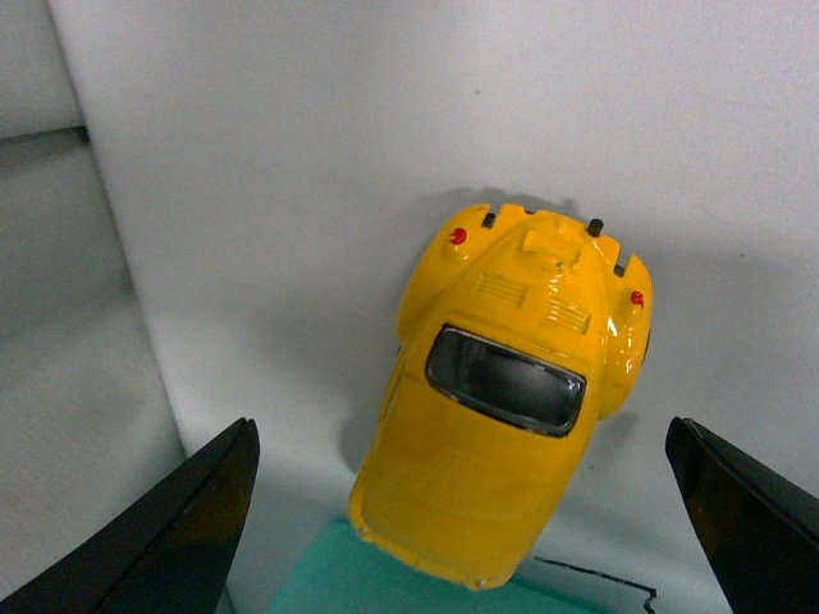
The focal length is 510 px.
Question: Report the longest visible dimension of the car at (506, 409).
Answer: Roughly 80 millimetres at its longest.

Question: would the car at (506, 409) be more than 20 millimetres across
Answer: yes

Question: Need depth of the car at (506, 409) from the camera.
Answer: It's roughly 84 millimetres from the lens.

